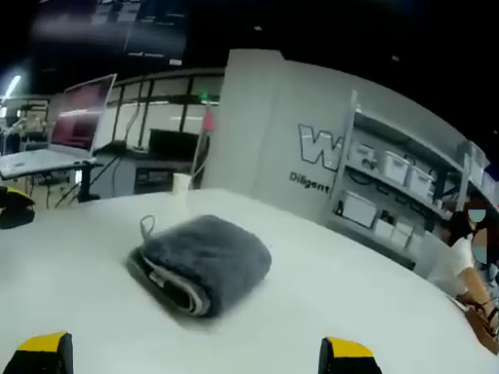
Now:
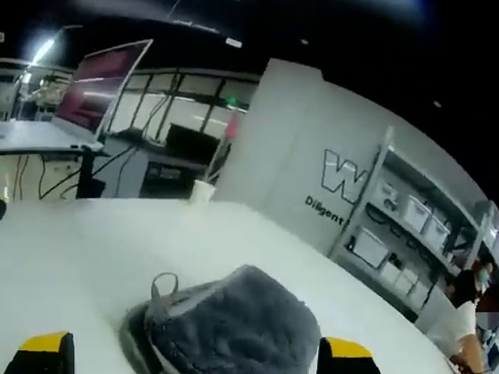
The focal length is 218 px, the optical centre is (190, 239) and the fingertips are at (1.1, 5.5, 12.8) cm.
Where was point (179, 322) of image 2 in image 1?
[156, 241]
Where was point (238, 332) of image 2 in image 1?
[199, 246]
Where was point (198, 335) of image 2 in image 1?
[169, 247]
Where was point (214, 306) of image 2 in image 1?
[180, 234]
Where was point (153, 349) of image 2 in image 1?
[145, 260]
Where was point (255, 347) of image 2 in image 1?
[209, 252]
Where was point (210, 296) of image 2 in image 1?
[177, 229]
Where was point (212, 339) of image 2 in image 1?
[179, 249]
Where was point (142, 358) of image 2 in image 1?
[140, 269]
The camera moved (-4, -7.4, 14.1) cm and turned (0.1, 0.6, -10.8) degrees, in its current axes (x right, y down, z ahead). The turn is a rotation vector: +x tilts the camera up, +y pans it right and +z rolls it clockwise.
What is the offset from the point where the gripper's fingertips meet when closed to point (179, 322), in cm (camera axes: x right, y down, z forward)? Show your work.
Same point in image 1: (156, 241)
Lens distortion: small
With the camera's turn undone = (156, 241) rotated by (-0.1, -0.6, 10.8) degrees = (154, 235)
Shift in y = 235 - 322 = -87 px
Pixels from centre = 235 - 239 = -4 px
Depth = (focal length * move down - pixels from centre * move ahead) / shift = (218 * (-7.4) - (-4) * 14.1) / (-87) = (-1613.2 - (-56.4)) / (-87) = -1556.8 / (-87) = 17.9 cm
Right of the camera: about -0.9 cm
Down from the camera: about 7.1 cm
Offset = (right, down, depth) - fingertips = (-0.9, 7.1, 17.9) - (1.1, 5.5, 12.8) = (-2.0, 1.6, 5.1) cm
Would closing now pinch that exact spot? no
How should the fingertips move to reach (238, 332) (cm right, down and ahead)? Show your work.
Same point in image 1: (199, 246)
Lens distortion: too large to triangulate
Depth by eye: about 18.6 cm
Right of the camera: about 4.5 cm
Down from the camera: about 8.6 cm
Offset = (right, down, depth) - fingertips = (4.5, 8.6, 18.6) - (1.1, 5.5, 12.8) = (3.4, 3.1, 5.8) cm
Would closing now pinch that exact spot? no
